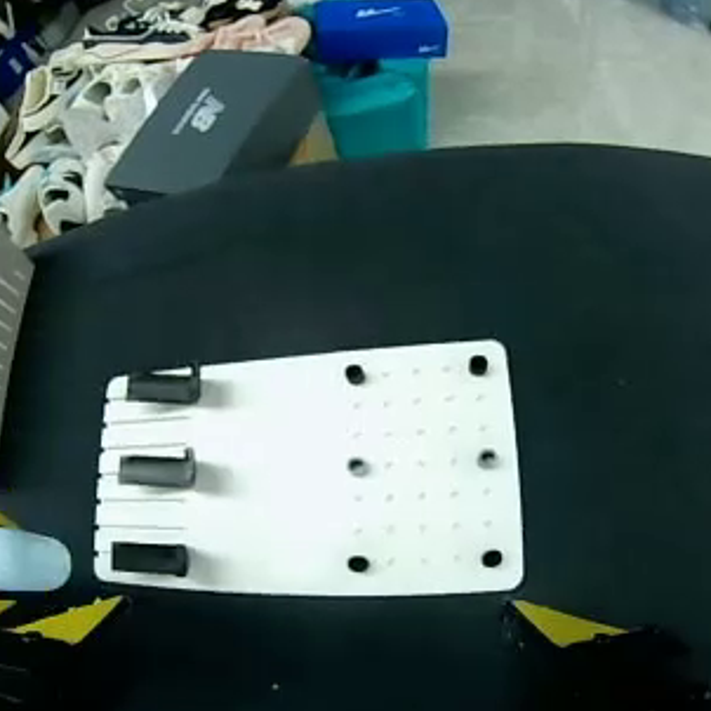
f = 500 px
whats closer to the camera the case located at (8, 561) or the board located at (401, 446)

case

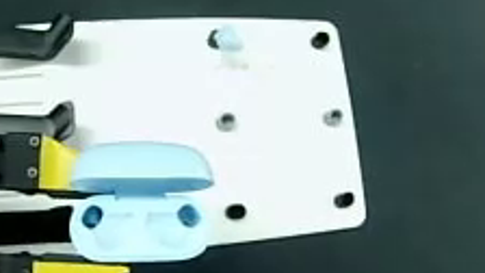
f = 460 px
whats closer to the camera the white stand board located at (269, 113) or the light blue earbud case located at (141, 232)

light blue earbud case

